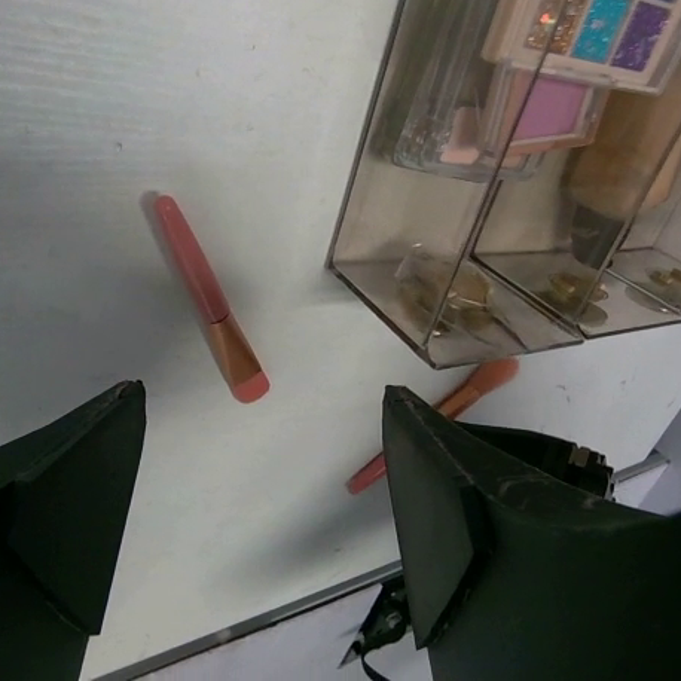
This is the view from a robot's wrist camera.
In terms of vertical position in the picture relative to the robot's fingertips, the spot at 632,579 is further down.
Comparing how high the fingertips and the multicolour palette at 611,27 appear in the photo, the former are lower.
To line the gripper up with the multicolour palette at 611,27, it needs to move 100mm right.
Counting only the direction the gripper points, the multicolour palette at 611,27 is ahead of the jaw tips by 92mm.
